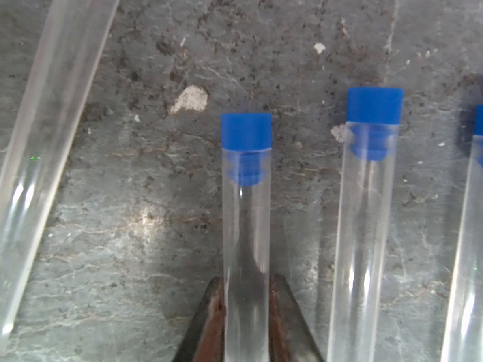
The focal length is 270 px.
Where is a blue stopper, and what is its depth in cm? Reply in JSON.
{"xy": [372, 103], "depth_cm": 8.0}
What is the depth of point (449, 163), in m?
0.097
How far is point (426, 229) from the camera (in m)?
0.099
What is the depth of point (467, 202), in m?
0.097
